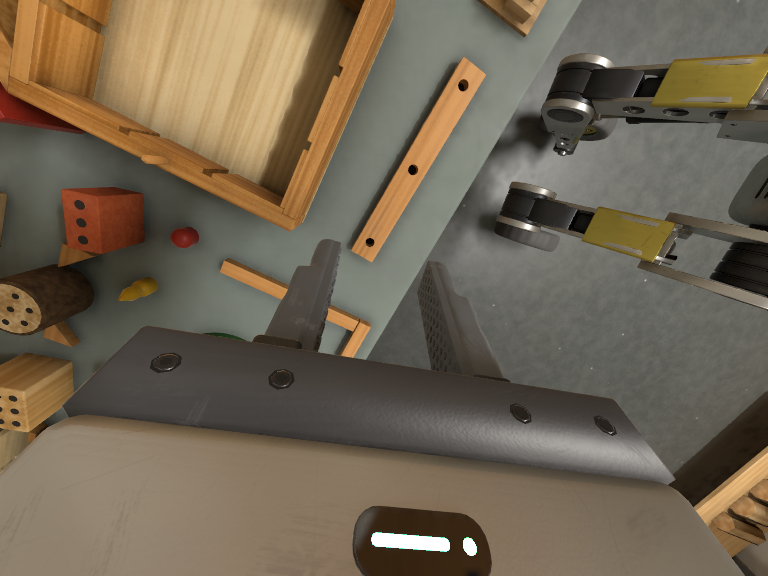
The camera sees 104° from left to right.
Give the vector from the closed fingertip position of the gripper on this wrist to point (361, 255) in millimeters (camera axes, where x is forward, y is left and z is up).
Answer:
(169, 23, 25)

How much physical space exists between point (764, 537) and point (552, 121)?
234.9 cm

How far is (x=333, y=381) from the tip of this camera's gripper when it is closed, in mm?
97

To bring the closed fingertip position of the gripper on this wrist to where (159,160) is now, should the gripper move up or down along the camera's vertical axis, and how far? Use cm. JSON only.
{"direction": "up", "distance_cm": 8.7}

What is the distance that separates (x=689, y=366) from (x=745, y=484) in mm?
630

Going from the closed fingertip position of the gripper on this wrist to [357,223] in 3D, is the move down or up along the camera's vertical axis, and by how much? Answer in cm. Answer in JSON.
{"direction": "up", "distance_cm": 5.9}

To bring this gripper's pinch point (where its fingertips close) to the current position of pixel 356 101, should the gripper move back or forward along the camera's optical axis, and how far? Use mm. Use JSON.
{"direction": "forward", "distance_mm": 130}

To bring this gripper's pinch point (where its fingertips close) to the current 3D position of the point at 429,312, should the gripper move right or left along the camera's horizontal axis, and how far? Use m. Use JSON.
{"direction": "right", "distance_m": 0.021}

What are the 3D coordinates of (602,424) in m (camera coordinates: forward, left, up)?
(0.067, -0.049, -0.030)

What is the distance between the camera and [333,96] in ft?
0.755

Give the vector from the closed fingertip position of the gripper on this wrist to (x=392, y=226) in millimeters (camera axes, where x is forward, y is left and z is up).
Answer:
(160, -10, 54)

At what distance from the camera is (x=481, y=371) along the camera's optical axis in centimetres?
9.0

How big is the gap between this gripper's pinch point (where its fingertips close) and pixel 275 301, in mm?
232

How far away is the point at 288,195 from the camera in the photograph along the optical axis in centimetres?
25.3

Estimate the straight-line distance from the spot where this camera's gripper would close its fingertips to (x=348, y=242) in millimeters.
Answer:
184

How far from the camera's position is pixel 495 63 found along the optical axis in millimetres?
278

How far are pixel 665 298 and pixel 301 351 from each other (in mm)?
1714

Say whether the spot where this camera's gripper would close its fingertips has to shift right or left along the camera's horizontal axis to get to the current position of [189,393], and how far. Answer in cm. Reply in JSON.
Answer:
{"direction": "left", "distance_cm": 3.2}

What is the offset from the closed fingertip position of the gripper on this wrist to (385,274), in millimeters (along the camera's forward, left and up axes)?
(191, -3, 5)

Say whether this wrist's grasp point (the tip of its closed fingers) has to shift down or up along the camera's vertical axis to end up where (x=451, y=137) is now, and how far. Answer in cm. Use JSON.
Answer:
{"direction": "up", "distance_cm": 14.0}
